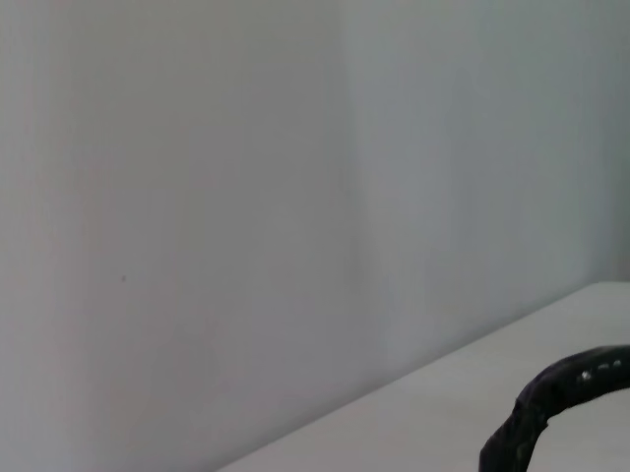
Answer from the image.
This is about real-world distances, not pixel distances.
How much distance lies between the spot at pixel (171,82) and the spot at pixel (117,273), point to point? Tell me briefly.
The distance is about 14.3 cm.
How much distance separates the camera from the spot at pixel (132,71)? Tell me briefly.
41.5 cm, roughly.
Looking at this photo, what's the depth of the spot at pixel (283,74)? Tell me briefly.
49.6 cm.
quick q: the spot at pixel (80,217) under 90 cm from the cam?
yes
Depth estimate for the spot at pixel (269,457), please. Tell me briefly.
The camera is 47.8 cm from the spot at pixel (269,457).
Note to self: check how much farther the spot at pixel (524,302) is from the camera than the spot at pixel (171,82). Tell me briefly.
Depth difference is 32.7 cm.
